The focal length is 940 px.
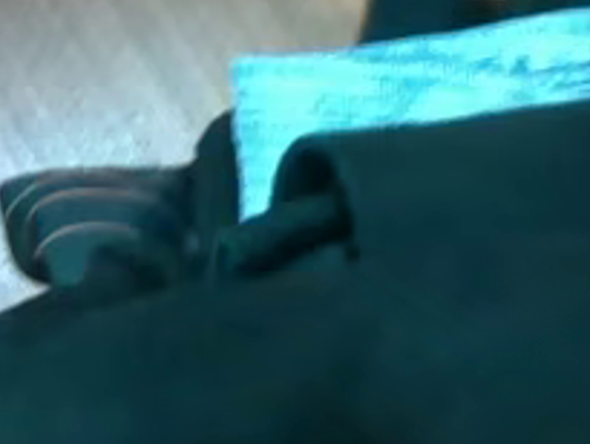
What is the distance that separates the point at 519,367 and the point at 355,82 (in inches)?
3.45

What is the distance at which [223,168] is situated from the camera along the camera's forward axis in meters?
0.27

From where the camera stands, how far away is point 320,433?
21.8 cm

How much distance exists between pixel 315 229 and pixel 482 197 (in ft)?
0.14

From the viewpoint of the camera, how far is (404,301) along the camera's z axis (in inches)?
8.81

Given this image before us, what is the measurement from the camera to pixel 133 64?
0.938 feet

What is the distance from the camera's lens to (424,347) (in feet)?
0.72

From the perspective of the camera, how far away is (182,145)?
0.29m

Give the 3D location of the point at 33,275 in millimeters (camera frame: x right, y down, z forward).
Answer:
(-69, 15, 274)

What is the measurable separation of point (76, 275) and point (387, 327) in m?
0.09

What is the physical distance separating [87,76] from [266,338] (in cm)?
10.4

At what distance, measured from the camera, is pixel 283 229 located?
234 millimetres

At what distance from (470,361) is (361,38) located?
4.73 inches

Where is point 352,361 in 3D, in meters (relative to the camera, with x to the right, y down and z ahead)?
(0.014, 0.033, 0.221)

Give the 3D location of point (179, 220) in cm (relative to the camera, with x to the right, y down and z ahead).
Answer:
(-3.0, 0.0, 27.3)

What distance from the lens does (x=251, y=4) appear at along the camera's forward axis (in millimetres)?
293

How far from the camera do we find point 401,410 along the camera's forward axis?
0.22 meters
